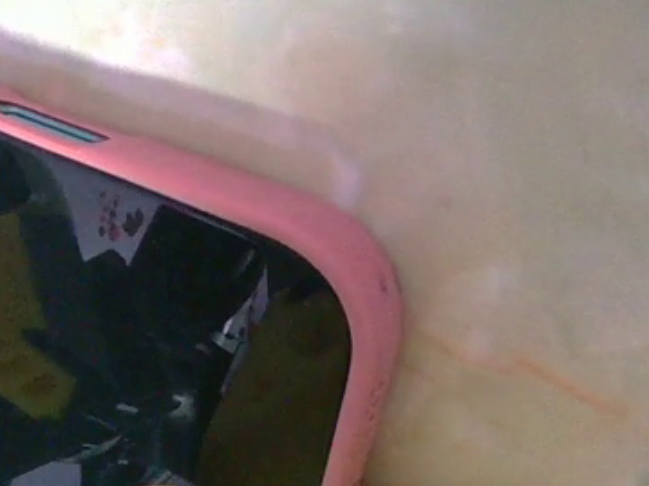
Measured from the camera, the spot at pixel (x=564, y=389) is 76 millimetres away.
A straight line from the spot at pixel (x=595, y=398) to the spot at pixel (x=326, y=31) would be 48 millimetres long.
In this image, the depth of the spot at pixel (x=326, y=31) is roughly 76 millimetres.
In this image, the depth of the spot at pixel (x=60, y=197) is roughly 89 millimetres.
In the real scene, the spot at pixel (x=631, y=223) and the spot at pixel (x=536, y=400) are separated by 22 millimetres, point to point.
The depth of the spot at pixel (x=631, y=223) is 68 millimetres.
